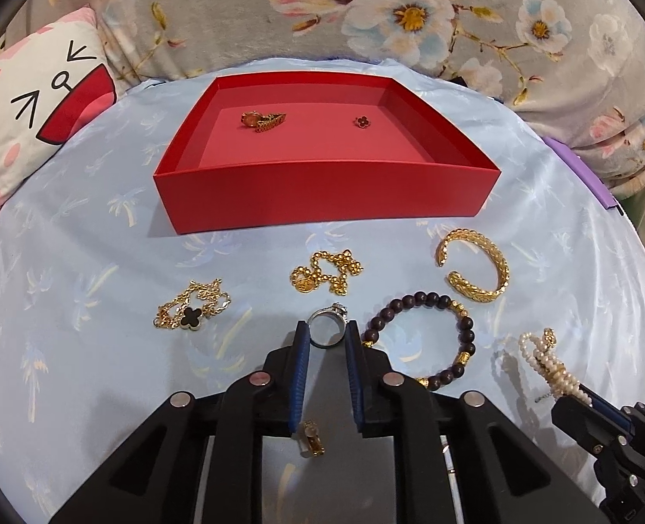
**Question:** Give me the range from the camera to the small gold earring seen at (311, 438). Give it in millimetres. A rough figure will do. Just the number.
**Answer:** 98

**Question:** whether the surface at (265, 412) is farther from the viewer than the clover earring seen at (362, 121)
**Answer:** No

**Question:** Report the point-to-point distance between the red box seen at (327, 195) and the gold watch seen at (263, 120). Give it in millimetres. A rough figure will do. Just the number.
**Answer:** 161

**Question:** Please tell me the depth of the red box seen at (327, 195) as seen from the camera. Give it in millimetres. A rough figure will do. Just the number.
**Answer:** 162

